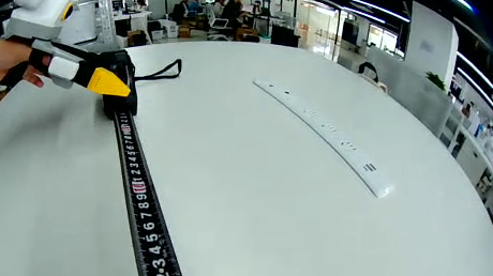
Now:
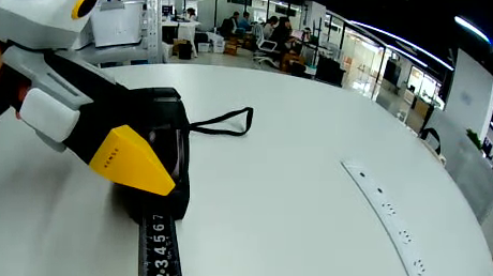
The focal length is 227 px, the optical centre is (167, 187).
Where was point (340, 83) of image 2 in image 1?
[295, 47]
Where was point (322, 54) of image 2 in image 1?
[274, 23]
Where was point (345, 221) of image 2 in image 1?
[250, 106]
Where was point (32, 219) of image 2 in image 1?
[46, 136]
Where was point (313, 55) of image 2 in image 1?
[266, 25]
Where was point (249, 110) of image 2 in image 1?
[178, 61]
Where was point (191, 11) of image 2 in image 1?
[141, 1]
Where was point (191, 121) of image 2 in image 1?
[141, 76]
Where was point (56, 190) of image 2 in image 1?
[58, 121]
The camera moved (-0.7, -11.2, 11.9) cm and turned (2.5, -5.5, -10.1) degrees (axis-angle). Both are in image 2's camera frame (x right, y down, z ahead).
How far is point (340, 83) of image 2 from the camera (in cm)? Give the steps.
Match in image 1: (295, 47)
Lens distortion: too large to triangulate
Estimated depth ≈ 339.4 cm
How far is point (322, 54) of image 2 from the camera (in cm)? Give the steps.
Match in image 1: (274, 23)
Lens distortion: too large to triangulate
Estimated depth ≈ 341.0 cm
